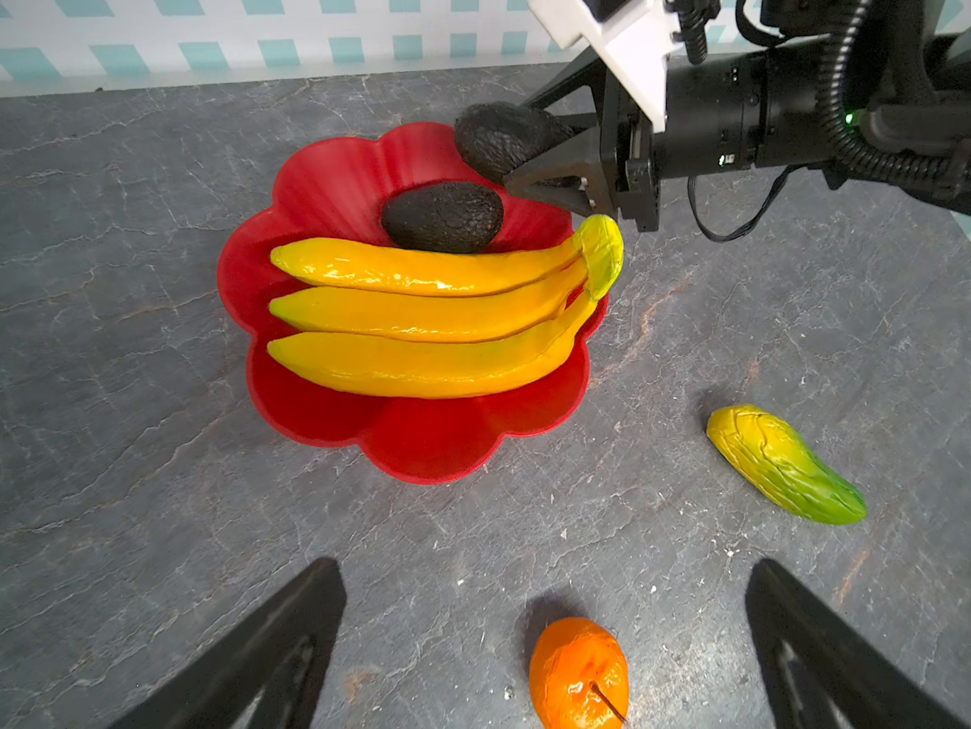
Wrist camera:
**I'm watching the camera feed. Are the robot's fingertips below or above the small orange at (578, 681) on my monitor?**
In the 2D image, the robot's fingertips are above the small orange at (578, 681).

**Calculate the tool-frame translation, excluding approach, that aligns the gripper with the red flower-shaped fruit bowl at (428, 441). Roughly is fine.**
It's 0.07 metres to the left and 0.08 metres down.

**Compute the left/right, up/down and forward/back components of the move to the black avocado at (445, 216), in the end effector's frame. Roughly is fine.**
The hand-frame displacement from the fingertips to the black avocado at (445, 216) is 0.07 metres to the left, 0.04 metres up and 0.25 metres forward.

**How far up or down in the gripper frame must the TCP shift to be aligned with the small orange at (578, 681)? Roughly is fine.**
For the arm to point straight at the small orange at (578, 681), its up/down shift in the gripper's own frame is 0.17 metres down.

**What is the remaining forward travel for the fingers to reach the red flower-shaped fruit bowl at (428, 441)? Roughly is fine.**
Still 0.15 metres.

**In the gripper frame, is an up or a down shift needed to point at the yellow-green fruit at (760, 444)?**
In the gripper's own frame, the vertical direction toward the yellow-green fruit at (760, 444) is down.

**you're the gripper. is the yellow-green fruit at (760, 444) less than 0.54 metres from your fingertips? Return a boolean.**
true

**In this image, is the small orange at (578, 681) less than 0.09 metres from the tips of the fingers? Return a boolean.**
false

